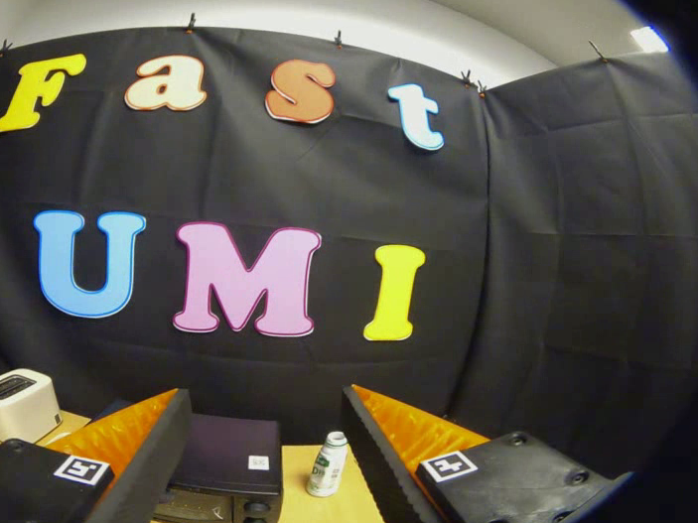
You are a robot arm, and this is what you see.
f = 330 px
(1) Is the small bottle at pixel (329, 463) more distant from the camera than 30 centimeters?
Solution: Yes.
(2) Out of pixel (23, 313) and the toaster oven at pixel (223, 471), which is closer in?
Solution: The toaster oven at pixel (223, 471).
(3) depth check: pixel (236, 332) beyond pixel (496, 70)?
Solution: No.
